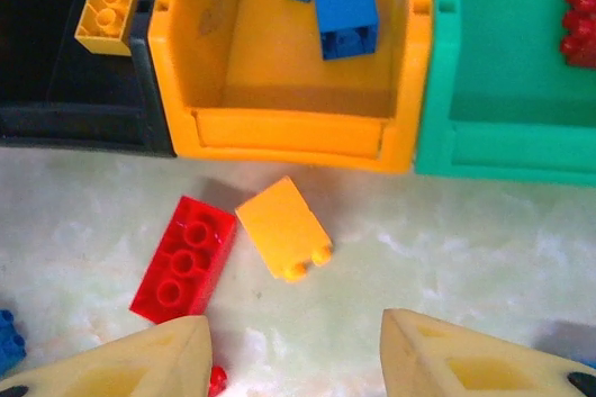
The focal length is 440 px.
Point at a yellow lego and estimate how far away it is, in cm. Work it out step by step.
Location: (283, 226)
Opposite edges: (257, 250), (314, 214)
Size in pixels = √((314 - 257)² + (250 - 214)²) = 67 px
Physical size ≈ 3.2 cm
Distance from the camera = focal length × physical size / size in pixels = 440 × 3.2 / 67 = 21.0 cm
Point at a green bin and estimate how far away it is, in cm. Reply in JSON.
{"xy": [508, 150], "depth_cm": 19.5}
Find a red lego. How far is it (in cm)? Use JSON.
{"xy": [184, 259], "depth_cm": 22.9}
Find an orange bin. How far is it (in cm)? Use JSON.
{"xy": [295, 133], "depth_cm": 21.2}
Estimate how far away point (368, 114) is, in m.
0.249
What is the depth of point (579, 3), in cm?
22.1
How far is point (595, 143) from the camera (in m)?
0.187
